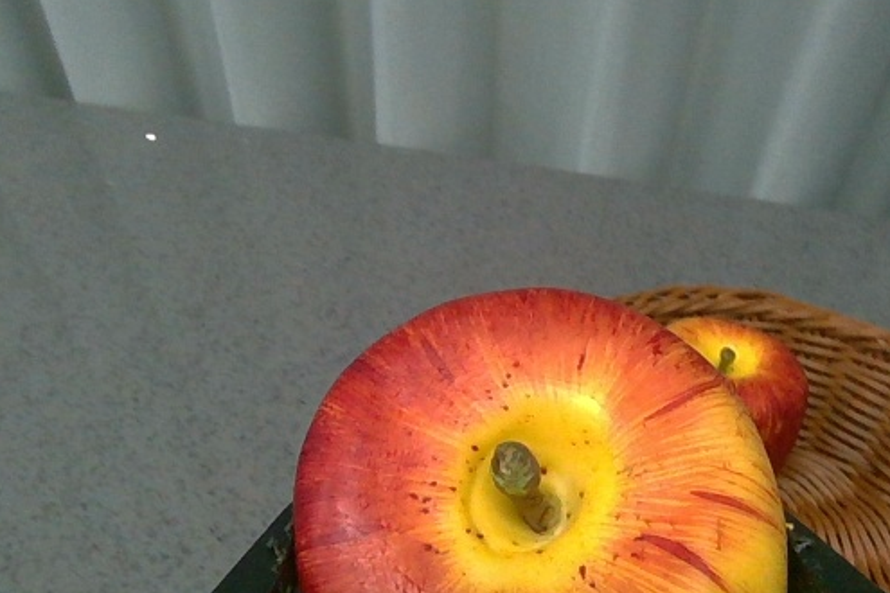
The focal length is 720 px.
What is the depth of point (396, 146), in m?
0.59
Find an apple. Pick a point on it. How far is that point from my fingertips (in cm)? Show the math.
Where the fingertips would meet: at (517, 512), depth: about 10.2 cm
Apple: at (540, 531), depth: about 8.0 cm
Forward = object depth - fingertip depth = 8.0 - 10.2 = -2.2 cm
Right of the fingertips: about 0.1 cm
Down from the fingertips: about -0.2 cm
Straight-line distance = sqrt(forward^2 + right^2 + down^2) = sqrt((-2.2)^2 + 0.1^2 + (-0.2)^2) = 2.2 cm
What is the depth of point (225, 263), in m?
0.47
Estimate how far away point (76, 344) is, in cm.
41.3
